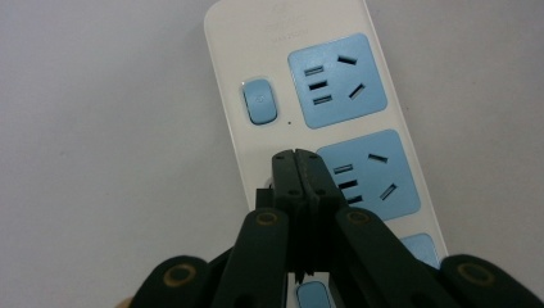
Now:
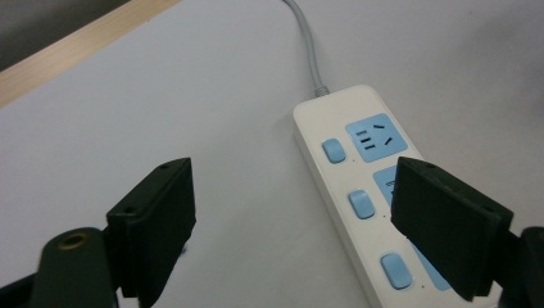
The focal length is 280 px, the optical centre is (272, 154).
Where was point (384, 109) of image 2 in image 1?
[365, 26]
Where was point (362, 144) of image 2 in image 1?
[310, 93]
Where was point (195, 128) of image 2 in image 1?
[66, 33]
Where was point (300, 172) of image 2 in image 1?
[220, 121]
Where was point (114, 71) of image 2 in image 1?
out of view
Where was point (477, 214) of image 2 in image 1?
on the gripper
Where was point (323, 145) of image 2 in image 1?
[244, 90]
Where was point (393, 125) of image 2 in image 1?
[372, 58]
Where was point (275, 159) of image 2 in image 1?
[184, 96]
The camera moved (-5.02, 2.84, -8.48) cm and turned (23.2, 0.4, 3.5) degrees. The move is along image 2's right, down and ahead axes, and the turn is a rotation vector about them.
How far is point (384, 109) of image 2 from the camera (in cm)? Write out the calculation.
In image 1: (365, 26)
Lens distortion: small
With the camera's turn undone = (365, 26) rotated by (-23.2, -0.4, -3.5) degrees = (350, 143)
Disparity in x = 350 - 384 = -34 px
Pixels from centre = 350 - 272 = 78 px
Depth = (focal length · move right - pixels from centre · move ahead) / disparity = (280 · (-5.02) - 78 · (-8.48)) / (-34) = (-1405.6 - (-661.44)) / (-34) = -744.16 / (-34) = 21.9 cm
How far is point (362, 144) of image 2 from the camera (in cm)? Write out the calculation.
In image 1: (310, 93)
Lens distortion: small
With the camera's turn undone = (310, 93) rotated by (-23.2, -0.4, -3.5) degrees = (307, 206)
Disparity in y = 206 - 144 = 62 px
Pixels from centre = 206 - 154 = 52 px
Depth = (focal length · move down - pixels from centre · move ahead) / disparity = (280 · 2.84 - 52 · (-8.48)) / 62 = (795.2 - (-440.96)) / 62 = 1236.16 / 62 = 19.9 cm
